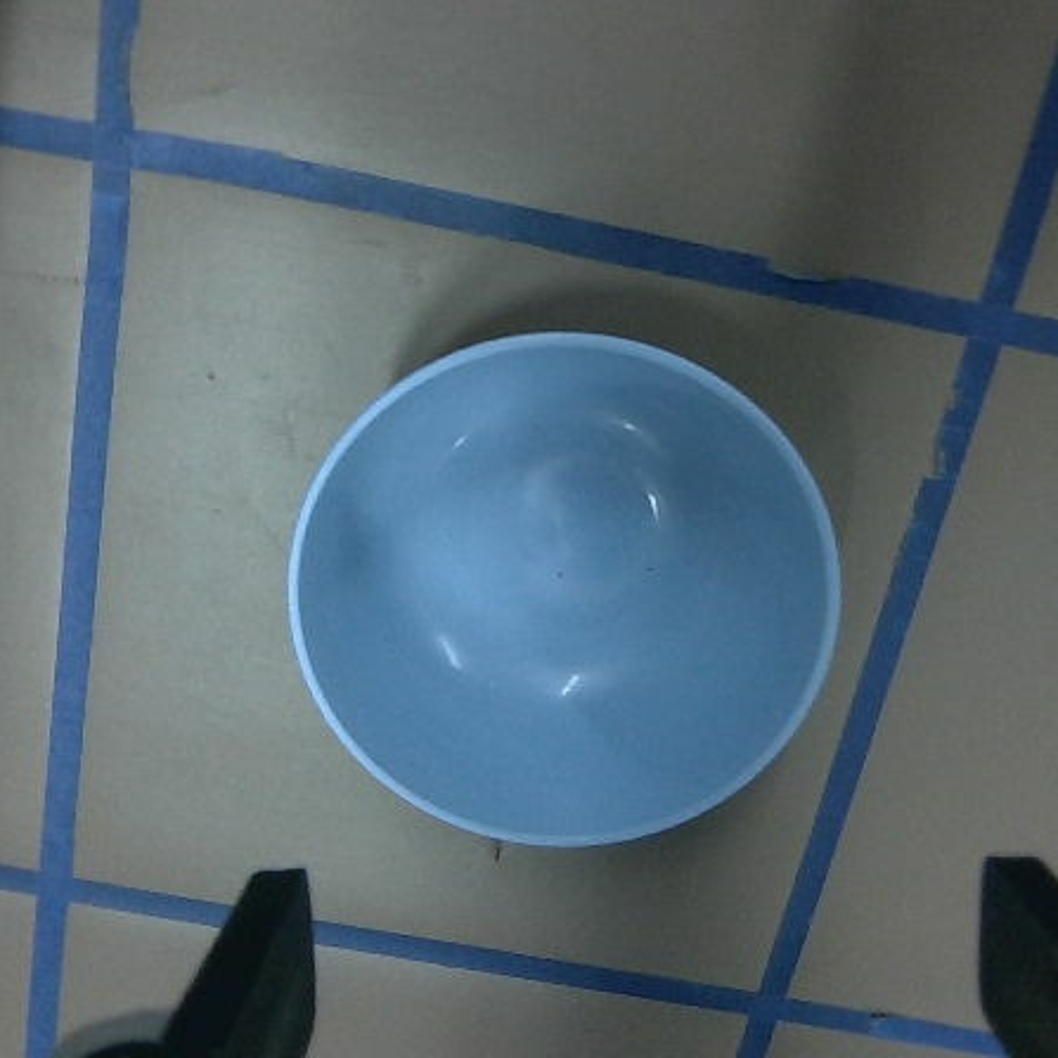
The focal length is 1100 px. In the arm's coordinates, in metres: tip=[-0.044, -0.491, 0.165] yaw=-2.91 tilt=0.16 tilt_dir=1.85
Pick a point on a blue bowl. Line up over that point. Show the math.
Blue bowl: pixel (564, 573)
Going straight down, the gripper lands at: (594, 543)
Offset right in the picture ≈ -0.008 m
Offset up in the picture ≈ -0.009 m
Picture right, in the arm's axes = (cos(yaw), sin(yaw)) = (cos(-2.91), sin(-2.91)) = (-0.973, -0.230)
Picture up, in the arm's axes = (-sin(yaw), cos(yaw)) = (0.230, -0.973)
Move = offset right × picture right + offset up × picture up = -0.008 × (-0.973, -0.230) + (-0.009) × (0.230, -0.973) = (0.006, 0.011) m
New position = tip + move = (-0.044, -0.491) + (0.006, 0.011) = (-0.038, -0.480) m
Distance to move = √(0.006² + 0.011²) = 0.013 m
Lined up before moving (within 0.02 m)? 0.013 < 0.02, so yes
